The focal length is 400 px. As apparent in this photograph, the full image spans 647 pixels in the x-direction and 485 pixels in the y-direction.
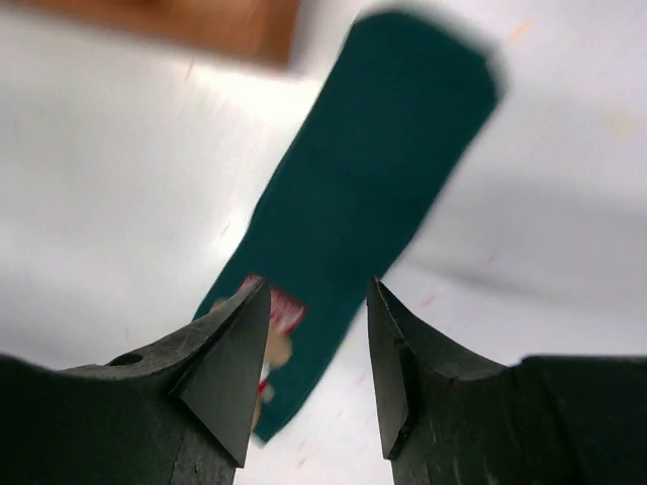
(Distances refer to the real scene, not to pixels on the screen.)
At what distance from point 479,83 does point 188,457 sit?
0.683 ft

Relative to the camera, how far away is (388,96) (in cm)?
21.3

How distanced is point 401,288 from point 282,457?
0.148 m

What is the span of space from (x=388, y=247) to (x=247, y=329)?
13.2cm

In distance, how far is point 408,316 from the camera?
10.4 cm

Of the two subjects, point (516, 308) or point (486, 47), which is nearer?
point (486, 47)

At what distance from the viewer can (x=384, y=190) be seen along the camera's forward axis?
22.3 centimetres

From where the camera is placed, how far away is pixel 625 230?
0.701ft

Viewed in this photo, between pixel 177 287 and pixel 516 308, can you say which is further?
pixel 177 287

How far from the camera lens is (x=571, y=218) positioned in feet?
0.708

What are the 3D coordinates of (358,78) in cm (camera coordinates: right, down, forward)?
(1.4, -8.7, 21.3)

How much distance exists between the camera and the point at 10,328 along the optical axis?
0.280 m

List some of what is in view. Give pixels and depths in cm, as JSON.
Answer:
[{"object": "long dark green knit sock", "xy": [375, 172], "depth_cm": 22.2}]

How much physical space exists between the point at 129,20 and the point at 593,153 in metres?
0.245

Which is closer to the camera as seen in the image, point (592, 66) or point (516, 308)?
point (592, 66)

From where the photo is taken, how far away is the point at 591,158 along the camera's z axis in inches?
8.18

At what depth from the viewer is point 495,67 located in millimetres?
204

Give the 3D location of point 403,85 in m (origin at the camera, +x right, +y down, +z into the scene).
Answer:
(0.038, -0.082, 0.210)
